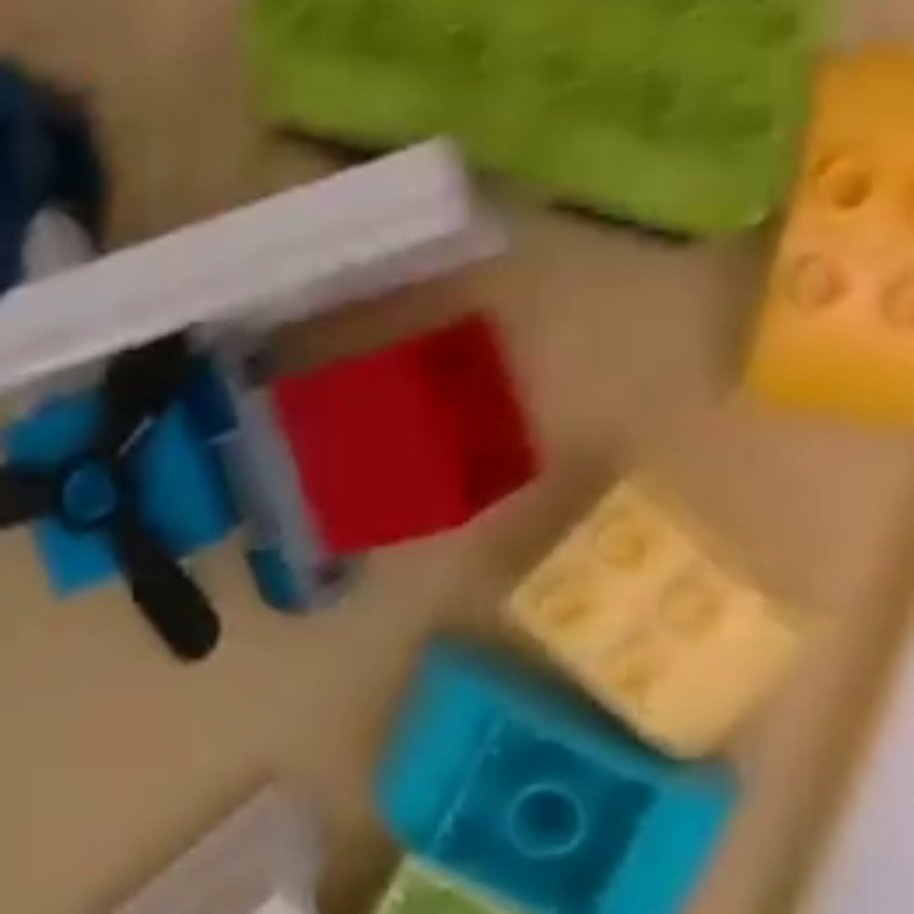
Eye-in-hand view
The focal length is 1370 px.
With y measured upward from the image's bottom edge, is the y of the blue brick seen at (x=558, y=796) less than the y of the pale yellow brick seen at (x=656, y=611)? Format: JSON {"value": "yes"}
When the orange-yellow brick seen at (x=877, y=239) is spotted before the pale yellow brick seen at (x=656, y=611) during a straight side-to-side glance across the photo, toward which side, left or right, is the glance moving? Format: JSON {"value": "left"}
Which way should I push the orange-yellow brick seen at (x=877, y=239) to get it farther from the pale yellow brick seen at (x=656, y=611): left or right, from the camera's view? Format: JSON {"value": "right"}
